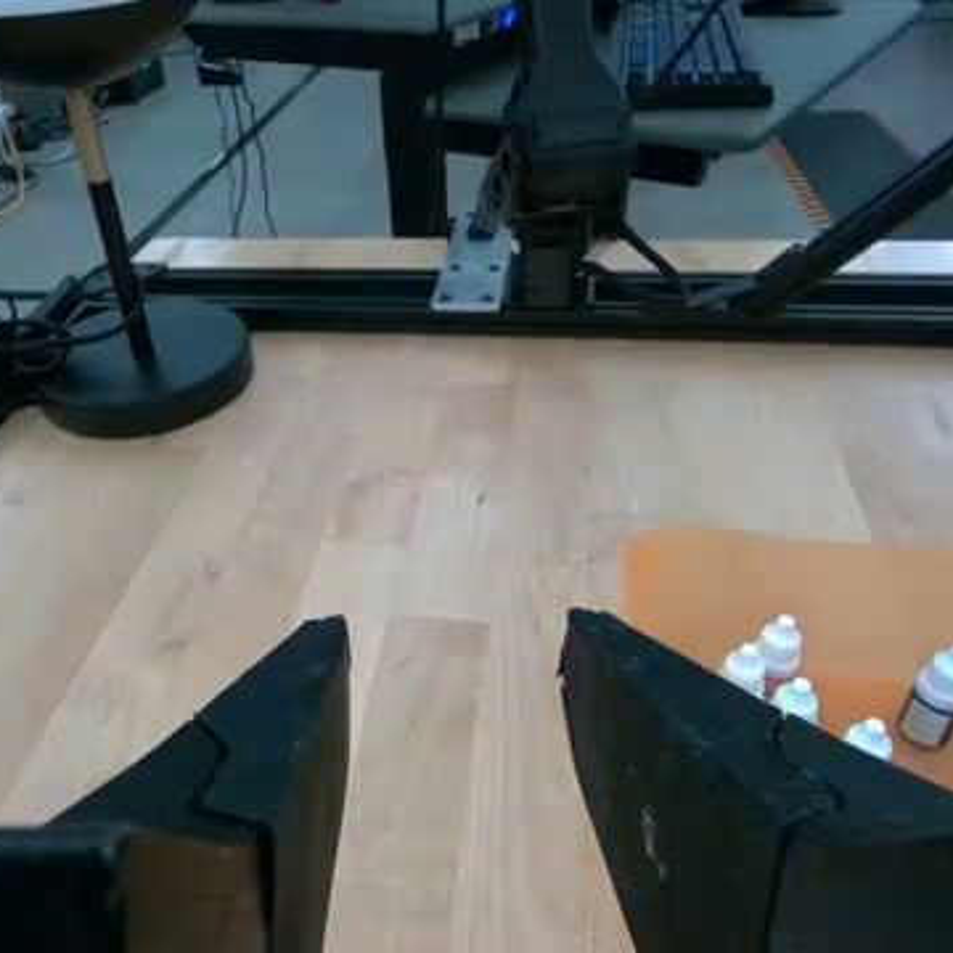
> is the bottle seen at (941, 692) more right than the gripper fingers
yes
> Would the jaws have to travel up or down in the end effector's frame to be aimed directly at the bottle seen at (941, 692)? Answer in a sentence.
In the end effector's frame, the vertical direction toward the bottle seen at (941, 692) is down.
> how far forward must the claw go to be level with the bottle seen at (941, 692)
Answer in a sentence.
For the fingertips to be even with the bottle seen at (941, 692), the arm must advance 0.180 meters.
